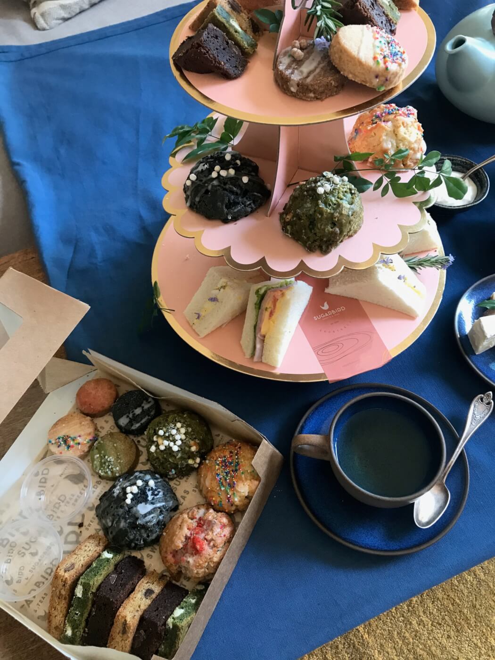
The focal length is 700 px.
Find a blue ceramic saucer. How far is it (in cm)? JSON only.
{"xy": [356, 513], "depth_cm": 60.2}
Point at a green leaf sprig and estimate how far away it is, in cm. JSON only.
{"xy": [394, 178], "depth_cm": 57.0}
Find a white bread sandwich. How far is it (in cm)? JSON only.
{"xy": [383, 285], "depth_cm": 61.0}
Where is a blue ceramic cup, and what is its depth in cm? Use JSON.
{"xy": [381, 449], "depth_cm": 59.6}
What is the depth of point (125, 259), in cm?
78.1
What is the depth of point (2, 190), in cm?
83.1
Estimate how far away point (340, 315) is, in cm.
64.2
